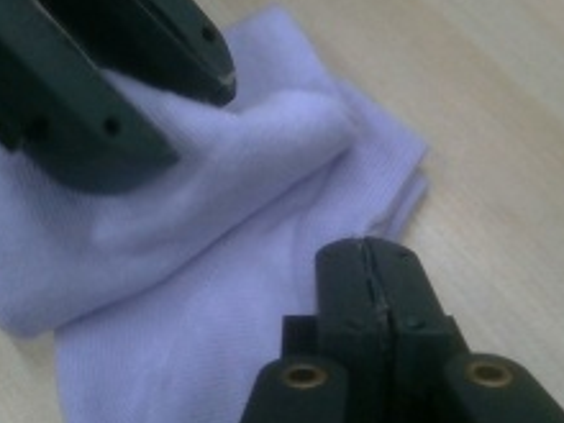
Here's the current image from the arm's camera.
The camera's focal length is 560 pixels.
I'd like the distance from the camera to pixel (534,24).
Approximately 5.9 inches.
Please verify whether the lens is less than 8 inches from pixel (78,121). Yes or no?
Yes.
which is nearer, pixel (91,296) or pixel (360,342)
Pixel (360,342).
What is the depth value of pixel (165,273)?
Approximately 4.2 inches.
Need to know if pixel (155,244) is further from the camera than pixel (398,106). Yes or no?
No.
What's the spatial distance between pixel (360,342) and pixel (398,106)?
Approximately 3.5 inches.
